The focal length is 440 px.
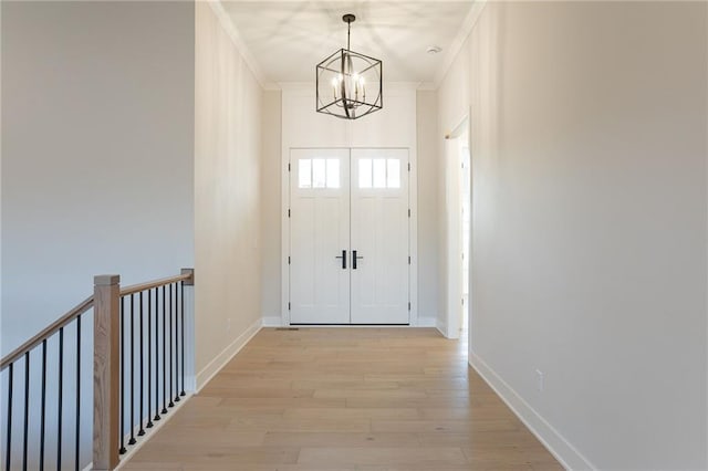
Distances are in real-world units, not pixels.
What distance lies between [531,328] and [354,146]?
3.67 metres

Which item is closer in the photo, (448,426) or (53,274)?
(448,426)

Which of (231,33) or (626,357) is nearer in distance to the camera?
(626,357)

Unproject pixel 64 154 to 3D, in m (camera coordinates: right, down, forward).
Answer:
(-2.22, -0.62, 3.35)

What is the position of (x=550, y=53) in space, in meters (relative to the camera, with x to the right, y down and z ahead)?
(1.08, -1.00, 2.41)

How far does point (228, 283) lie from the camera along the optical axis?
163 inches

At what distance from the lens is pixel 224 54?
3.97 metres

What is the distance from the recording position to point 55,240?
3352mm

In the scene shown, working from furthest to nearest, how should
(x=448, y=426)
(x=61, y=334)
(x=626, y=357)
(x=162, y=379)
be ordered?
(x=162, y=379), (x=448, y=426), (x=61, y=334), (x=626, y=357)

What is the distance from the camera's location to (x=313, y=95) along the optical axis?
223 inches

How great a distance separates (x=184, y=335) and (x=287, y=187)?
2855 mm

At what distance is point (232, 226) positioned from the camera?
170 inches

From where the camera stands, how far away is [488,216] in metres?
3.48

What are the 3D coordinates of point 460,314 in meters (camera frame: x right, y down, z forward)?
(1.31, 0.97, 5.37)

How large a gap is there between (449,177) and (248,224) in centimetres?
236

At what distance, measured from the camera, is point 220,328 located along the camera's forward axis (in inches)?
154

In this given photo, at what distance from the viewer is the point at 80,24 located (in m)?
3.36

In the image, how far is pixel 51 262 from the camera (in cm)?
336

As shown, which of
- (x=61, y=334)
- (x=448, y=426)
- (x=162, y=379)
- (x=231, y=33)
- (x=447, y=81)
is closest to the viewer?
(x=61, y=334)

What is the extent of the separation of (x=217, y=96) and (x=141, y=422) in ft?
8.58

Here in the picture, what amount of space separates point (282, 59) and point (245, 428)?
382 cm

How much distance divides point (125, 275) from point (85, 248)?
386 mm

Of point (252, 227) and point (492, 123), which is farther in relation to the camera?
point (252, 227)
